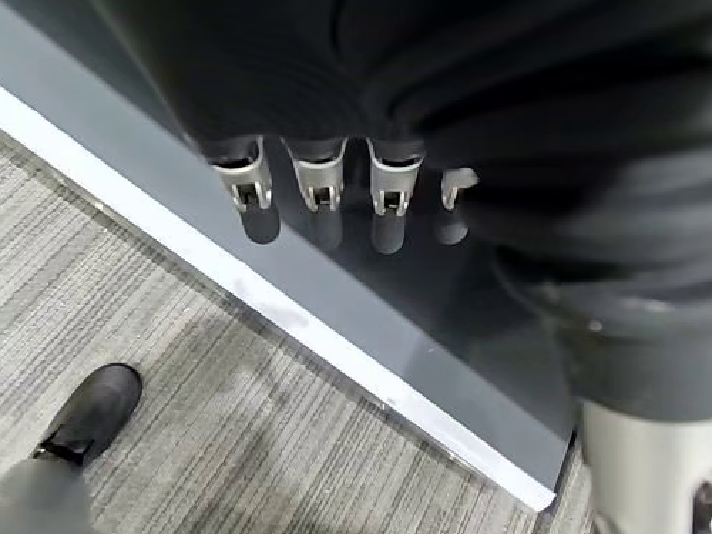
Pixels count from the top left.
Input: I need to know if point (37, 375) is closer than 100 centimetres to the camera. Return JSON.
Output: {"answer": true}
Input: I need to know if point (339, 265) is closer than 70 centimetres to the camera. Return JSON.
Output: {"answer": true}
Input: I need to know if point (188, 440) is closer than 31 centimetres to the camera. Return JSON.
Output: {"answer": false}
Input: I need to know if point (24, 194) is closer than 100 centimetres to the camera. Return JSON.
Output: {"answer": true}
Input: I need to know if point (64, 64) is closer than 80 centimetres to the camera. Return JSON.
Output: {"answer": true}
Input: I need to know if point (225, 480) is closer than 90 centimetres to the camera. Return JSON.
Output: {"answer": true}
